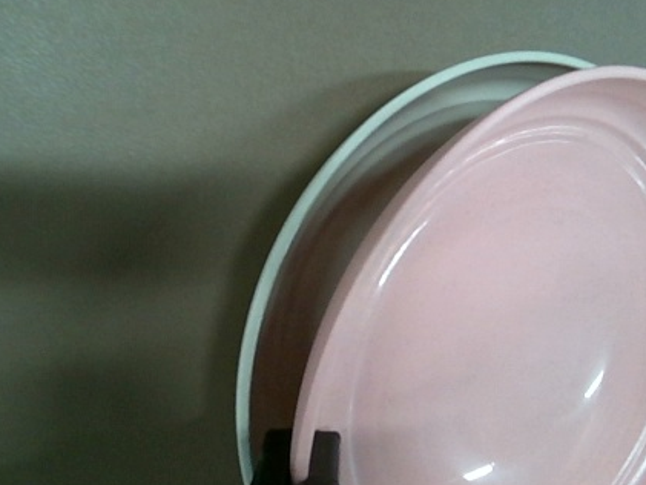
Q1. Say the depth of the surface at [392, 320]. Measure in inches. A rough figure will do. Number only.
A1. 7

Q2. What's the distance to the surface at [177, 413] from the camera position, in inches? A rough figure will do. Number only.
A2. 7

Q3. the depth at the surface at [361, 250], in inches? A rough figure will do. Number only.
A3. 6

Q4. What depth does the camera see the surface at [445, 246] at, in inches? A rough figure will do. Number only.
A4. 7

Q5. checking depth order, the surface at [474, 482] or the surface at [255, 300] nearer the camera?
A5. surface at [255, 300]

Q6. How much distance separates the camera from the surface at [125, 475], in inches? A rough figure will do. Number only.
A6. 7

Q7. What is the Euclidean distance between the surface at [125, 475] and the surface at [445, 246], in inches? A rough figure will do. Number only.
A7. 4

